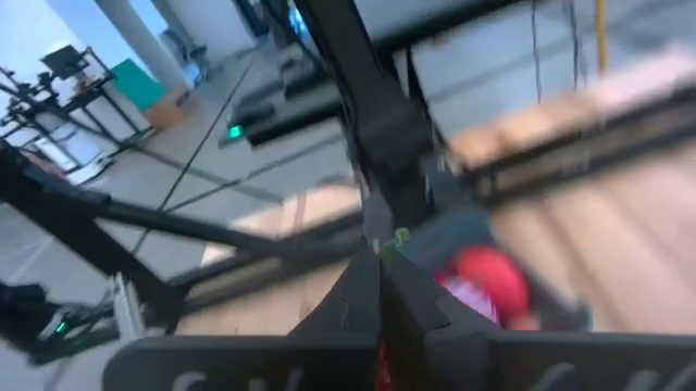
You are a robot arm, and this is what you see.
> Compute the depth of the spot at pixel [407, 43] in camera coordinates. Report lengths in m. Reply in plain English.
About 0.621 metres.
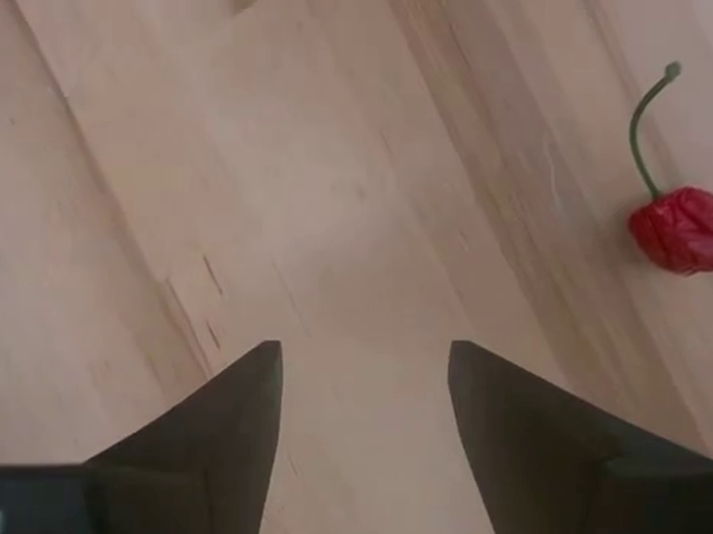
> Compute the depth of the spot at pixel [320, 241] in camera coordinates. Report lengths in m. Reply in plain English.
About 0.164 metres.
